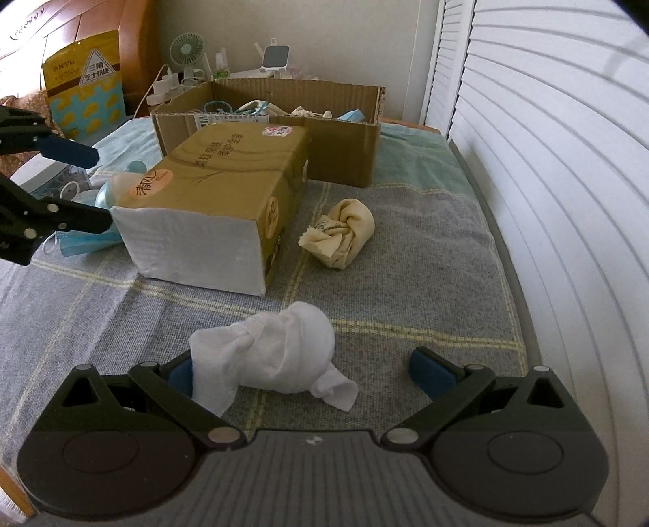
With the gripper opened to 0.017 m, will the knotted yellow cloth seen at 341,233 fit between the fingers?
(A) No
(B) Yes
(A) No

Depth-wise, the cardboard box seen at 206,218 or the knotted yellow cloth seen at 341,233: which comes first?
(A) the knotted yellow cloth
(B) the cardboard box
(B) the cardboard box

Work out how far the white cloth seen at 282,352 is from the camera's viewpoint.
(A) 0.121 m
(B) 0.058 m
(A) 0.121 m

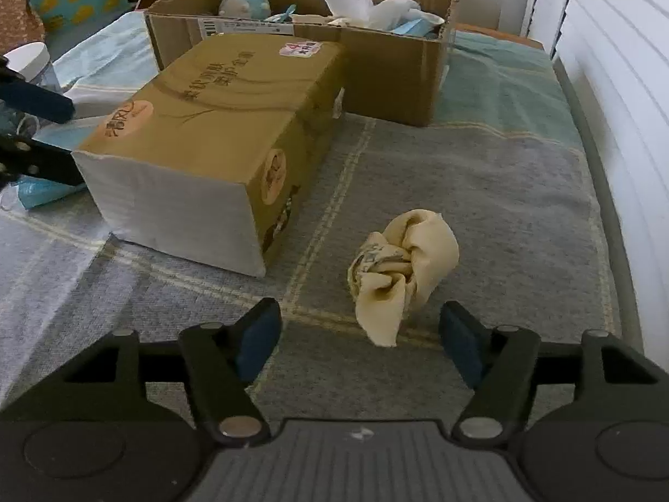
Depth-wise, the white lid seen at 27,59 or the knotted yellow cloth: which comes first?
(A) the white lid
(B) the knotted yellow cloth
(B) the knotted yellow cloth

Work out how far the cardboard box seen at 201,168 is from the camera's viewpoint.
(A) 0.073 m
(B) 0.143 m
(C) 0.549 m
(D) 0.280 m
(B) 0.143 m

